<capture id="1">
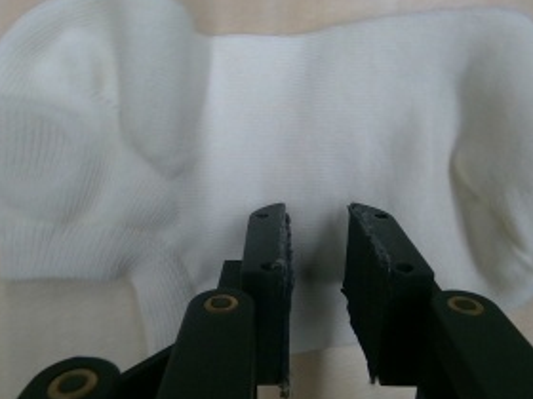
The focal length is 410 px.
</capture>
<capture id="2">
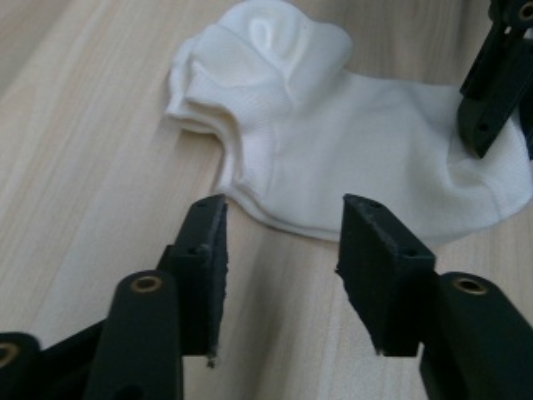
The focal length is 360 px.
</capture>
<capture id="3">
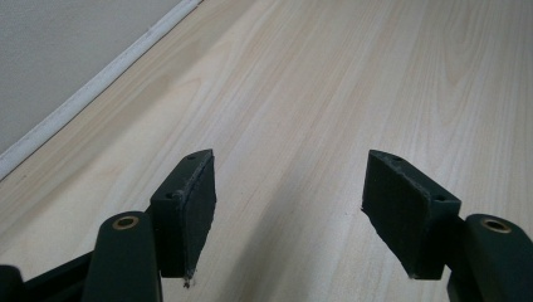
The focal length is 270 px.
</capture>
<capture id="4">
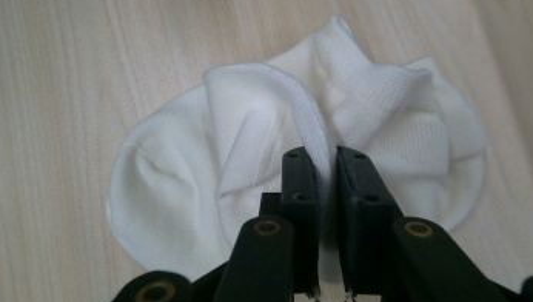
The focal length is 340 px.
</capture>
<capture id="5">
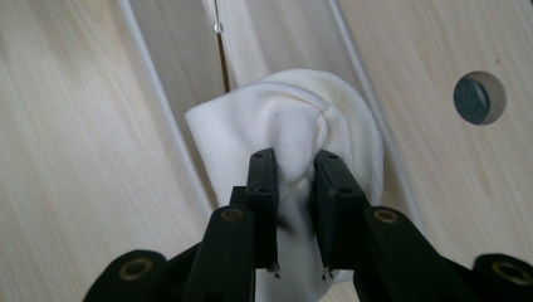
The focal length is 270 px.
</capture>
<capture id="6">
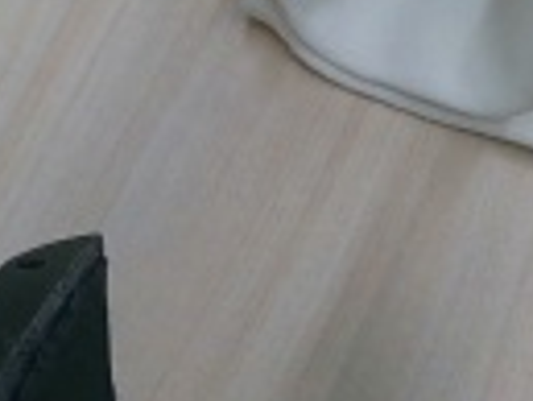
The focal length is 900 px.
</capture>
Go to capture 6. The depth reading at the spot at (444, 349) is 175 mm.
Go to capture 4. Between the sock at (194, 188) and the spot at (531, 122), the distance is 146 mm.
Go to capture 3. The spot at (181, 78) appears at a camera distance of 191 mm.
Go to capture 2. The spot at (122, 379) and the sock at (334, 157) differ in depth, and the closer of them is the spot at (122, 379).
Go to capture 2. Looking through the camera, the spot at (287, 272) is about 144 mm away.
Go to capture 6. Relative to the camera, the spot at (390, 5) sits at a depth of 209 mm.
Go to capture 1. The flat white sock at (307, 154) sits 112 mm from the camera.
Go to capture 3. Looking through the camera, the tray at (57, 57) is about 148 mm away.
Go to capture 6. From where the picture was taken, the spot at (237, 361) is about 173 mm away.
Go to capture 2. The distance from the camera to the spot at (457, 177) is 133 mm.
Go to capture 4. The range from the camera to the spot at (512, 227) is 129 mm.
